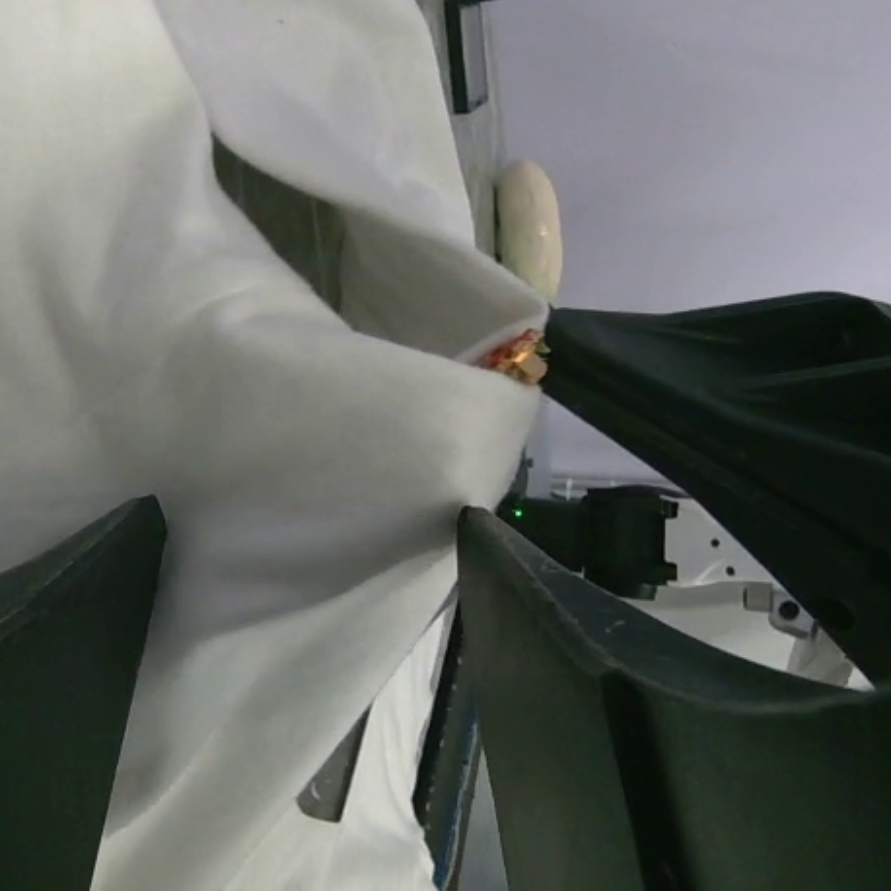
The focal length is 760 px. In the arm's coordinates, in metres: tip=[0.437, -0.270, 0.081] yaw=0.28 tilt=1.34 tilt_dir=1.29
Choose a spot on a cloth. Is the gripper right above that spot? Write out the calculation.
Cloth: pixel (2, 318)
Spot straight below the gripper: (305, 519)
Error right in the image ~ -0.039 m
Error up in the image ~ 0.035 m
Image right, in the arm's axes = (cos(yaw), sin(yaw)) = (cos(0.28), sin(0.28)) = (0.961, 0.276)
Image up, in the arm's axes = (-sin(yaw), cos(yaw)) = (-0.276, 0.961)
Move = error right * image right + error up * image up = -0.039 * (0.961, 0.276) + 0.035 * (-0.276, 0.961) = (-0.047, 0.023) m
Target = tip + move = (0.437, -0.270) + (-0.047, 0.023) = (0.390, -0.247) m
Length of the move = sqrt((-0.047)**2 + 0.023**2) = 0.052 m
Lined up (within 0.02 m)? 0.052 >= 0.02, so no
